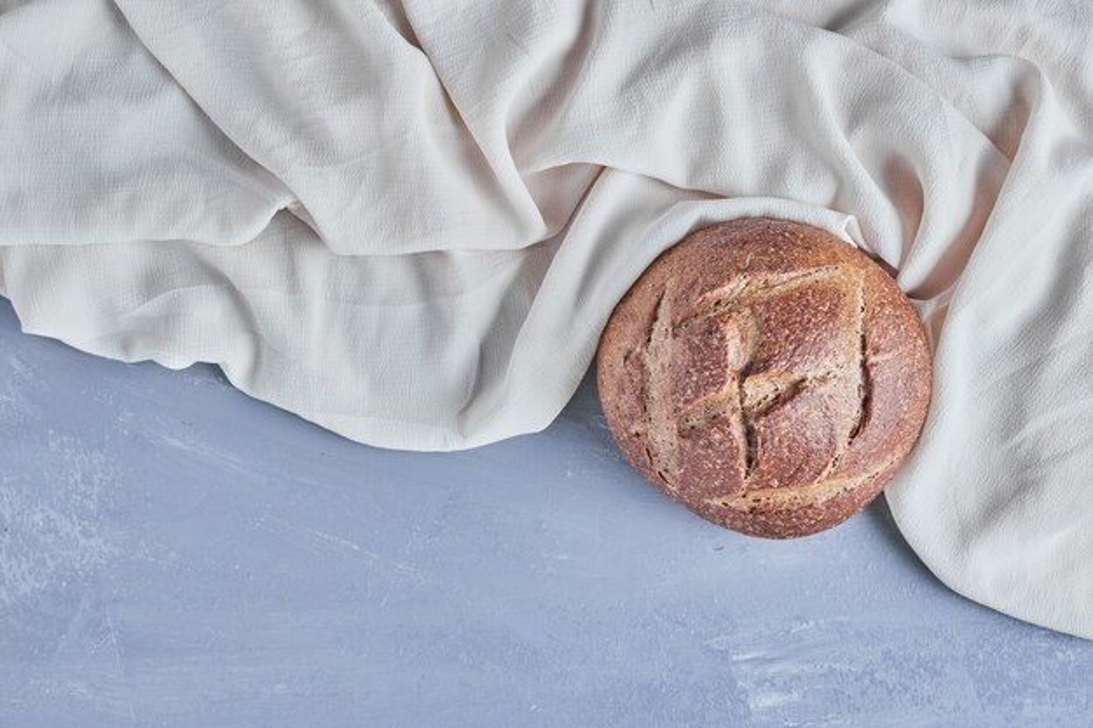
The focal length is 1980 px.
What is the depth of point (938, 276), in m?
1.199
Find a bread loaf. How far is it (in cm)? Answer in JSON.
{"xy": [765, 376], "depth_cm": 111.4}
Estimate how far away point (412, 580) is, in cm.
124.6
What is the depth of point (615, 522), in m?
1.247
